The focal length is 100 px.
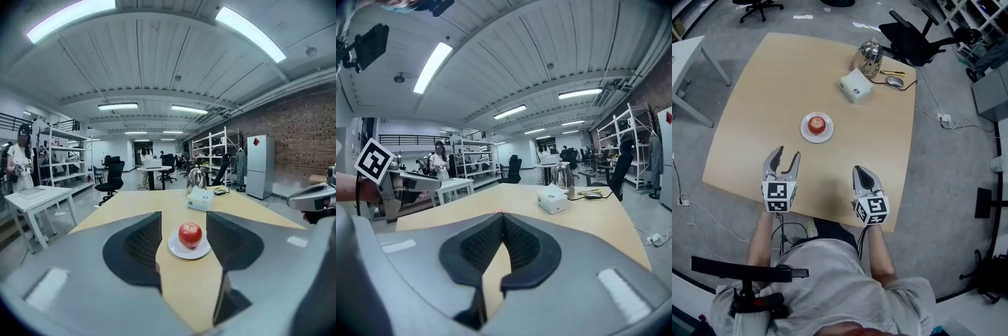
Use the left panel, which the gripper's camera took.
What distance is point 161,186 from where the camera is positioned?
3514 millimetres

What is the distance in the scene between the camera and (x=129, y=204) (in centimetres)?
62.8

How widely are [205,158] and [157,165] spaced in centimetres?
293.2

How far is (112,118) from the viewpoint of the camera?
149.76 inches

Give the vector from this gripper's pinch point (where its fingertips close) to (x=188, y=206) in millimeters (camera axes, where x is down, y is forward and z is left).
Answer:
(174, 436, -92)

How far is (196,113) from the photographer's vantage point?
146.32 inches

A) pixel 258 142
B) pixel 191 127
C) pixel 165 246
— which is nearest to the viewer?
pixel 165 246

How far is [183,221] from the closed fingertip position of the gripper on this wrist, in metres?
0.38

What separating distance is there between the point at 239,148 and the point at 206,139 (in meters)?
1.67

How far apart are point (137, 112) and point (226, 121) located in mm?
3582

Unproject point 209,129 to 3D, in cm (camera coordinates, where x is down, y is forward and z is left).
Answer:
(-198.7, 458.5, -210.3)

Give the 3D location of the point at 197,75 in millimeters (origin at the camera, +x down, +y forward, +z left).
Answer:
(-2047, 1629, -590)

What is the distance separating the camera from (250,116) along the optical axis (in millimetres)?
2201

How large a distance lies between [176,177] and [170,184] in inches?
44.91

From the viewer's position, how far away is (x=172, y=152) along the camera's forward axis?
18.332ft

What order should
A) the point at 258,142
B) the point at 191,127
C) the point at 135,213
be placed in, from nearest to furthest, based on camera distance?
the point at 135,213 < the point at 258,142 < the point at 191,127

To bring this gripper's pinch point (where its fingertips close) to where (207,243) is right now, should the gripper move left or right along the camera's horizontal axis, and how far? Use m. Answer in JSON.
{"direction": "right", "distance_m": 0.100}

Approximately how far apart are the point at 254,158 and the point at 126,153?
221.73 inches

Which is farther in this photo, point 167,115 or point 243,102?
point 167,115

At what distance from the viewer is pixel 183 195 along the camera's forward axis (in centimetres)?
74.1

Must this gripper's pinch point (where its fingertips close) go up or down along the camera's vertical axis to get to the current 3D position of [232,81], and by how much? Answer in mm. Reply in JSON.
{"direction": "up", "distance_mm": 2133}

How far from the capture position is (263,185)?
159.9 cm

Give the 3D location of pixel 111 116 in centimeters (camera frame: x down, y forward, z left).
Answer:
(-215.9, 375.4, 245.4)

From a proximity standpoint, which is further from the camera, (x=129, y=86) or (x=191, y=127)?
(x=191, y=127)

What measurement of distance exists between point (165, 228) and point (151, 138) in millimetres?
5304

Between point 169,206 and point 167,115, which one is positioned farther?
point 167,115

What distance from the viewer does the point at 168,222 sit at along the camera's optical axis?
428 millimetres
